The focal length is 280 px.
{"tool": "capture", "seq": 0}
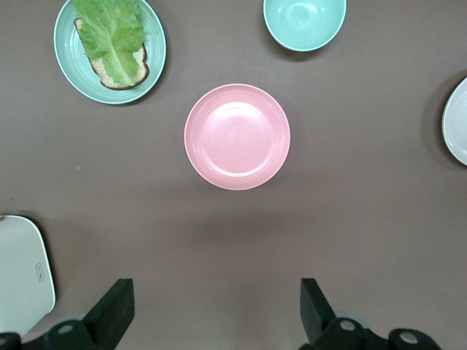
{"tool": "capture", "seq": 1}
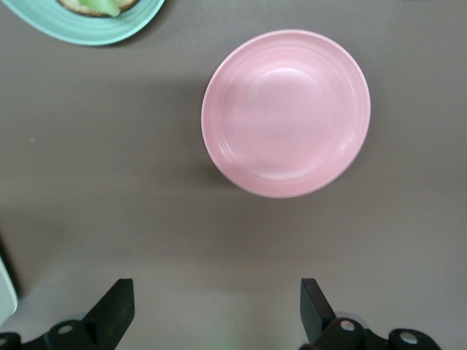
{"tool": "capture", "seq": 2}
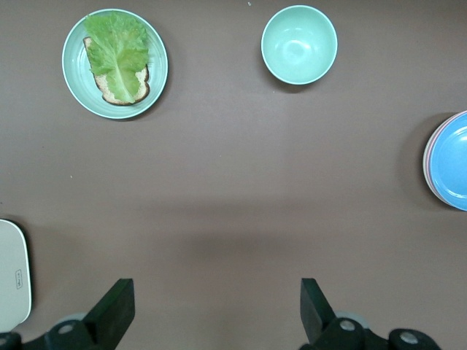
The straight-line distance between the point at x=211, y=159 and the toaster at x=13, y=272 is 45.0 cm.
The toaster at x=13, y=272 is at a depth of 55.3 cm.
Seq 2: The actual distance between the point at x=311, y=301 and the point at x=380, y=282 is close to 57.2 cm.
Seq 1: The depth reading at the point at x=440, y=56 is 32.3 cm.
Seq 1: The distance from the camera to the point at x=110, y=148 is 37.2 cm.
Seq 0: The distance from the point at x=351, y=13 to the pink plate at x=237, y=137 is 30.0 cm.
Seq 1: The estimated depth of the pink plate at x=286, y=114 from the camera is 34.9 cm.
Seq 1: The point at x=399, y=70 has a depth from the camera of 33.0 cm.
